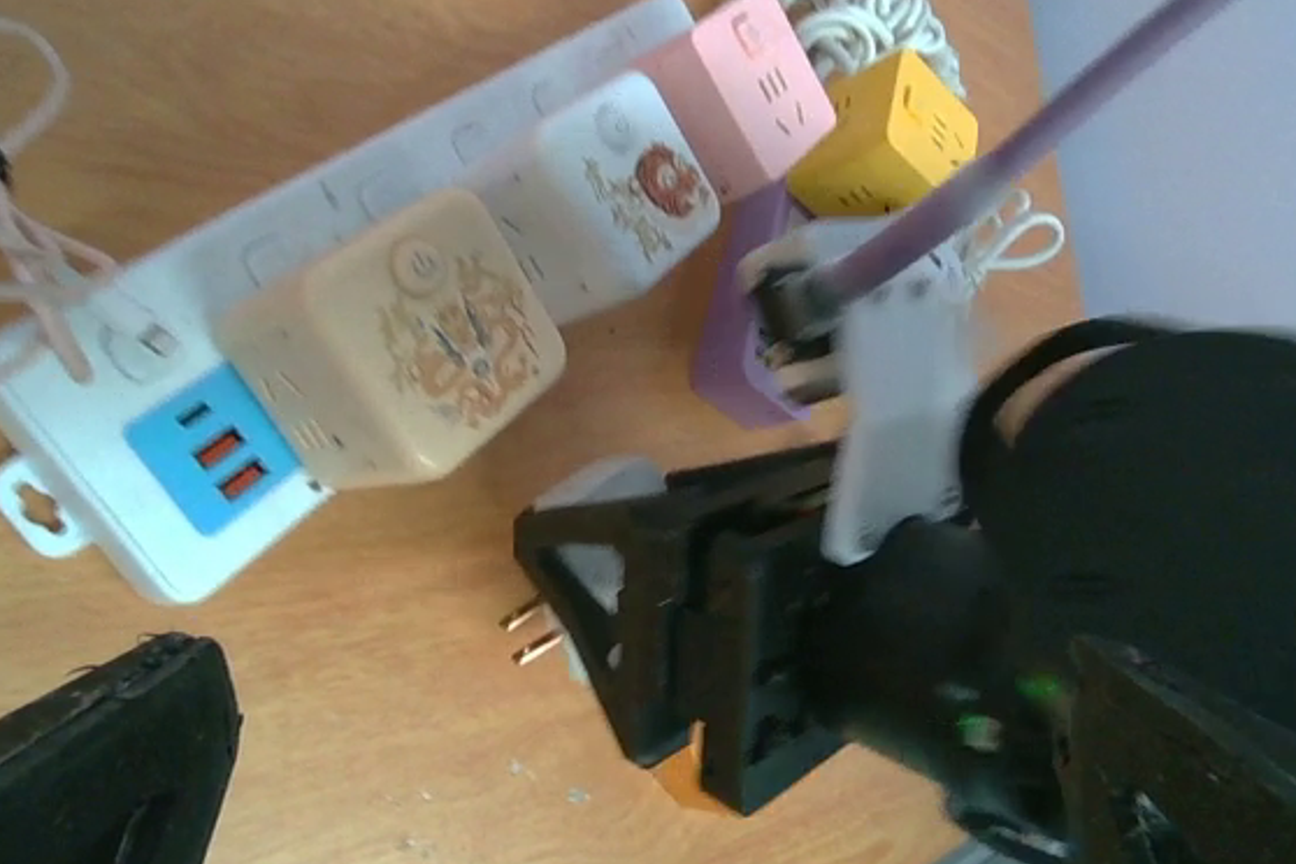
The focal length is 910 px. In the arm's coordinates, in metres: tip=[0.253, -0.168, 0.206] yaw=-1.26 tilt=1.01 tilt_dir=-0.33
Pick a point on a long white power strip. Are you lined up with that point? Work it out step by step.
Long white power strip: at (175, 549)
Where the gripper would land, going straight down: (116, 652)
Offset right in the picture ≈ 0.001 m
Offset up in the picture ≈ 0.025 m
Picture right, in the arm's axes = (cos(yaw), sin(yaw)) = (cos(-1.26), sin(-1.26)) = (0.306, -0.952)
Picture up, in the arm's axes = (-sin(yaw), cos(yaw)) = (0.952, 0.306)
Move = offset right · picture right + offset up · picture up = 0.001 · (0.306, -0.952) + 0.025 · (0.952, 0.306) = (0.024, 0.007) m
New position = tip + move = (0.253, -0.168) + (0.024, 0.007) = (0.277, -0.161) m
Distance to move = √(0.024² + 0.007²) = 0.025 m
Lined up (within 0.02 m)? 0.025 ≥ 0.02, so no
